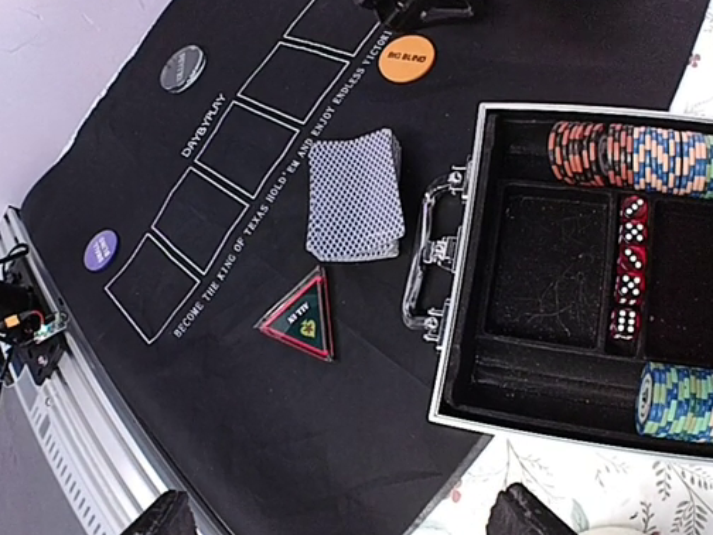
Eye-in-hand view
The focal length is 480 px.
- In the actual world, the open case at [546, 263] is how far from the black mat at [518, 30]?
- 196 mm
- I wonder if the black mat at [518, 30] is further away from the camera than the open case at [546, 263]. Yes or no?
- yes
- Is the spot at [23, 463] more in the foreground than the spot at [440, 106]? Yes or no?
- no
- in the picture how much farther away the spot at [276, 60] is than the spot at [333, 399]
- 116 mm
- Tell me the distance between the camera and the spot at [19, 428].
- 459 mm
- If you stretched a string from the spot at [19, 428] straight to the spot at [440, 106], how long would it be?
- 575 mm
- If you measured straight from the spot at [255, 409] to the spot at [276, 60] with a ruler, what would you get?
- 321 mm
